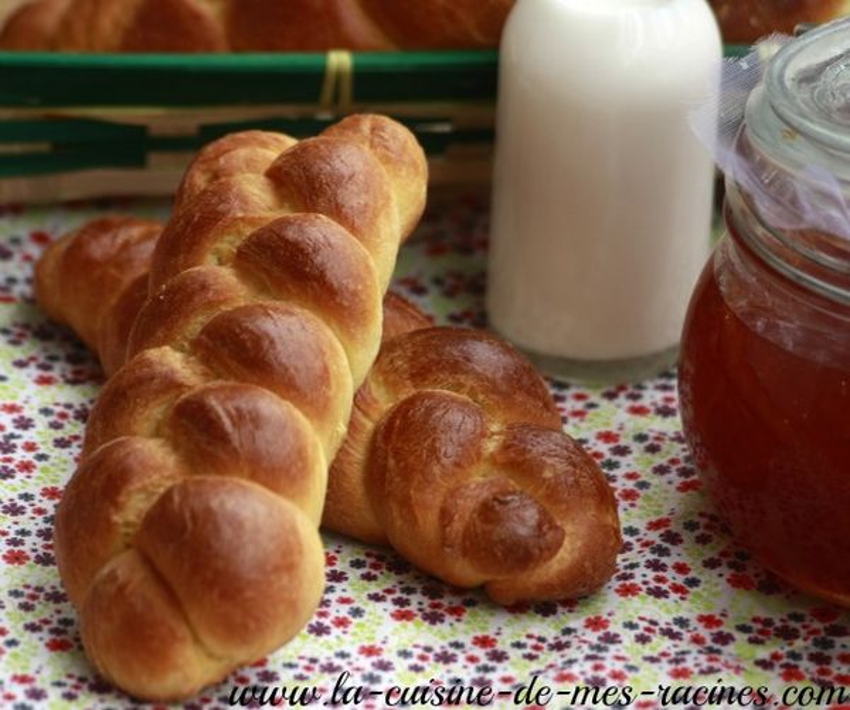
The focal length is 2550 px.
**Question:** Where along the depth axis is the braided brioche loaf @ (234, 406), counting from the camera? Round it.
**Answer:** 59 cm

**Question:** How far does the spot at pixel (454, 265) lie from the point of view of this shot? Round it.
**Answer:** 80 cm

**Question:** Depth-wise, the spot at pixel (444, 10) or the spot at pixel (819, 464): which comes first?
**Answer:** the spot at pixel (819, 464)

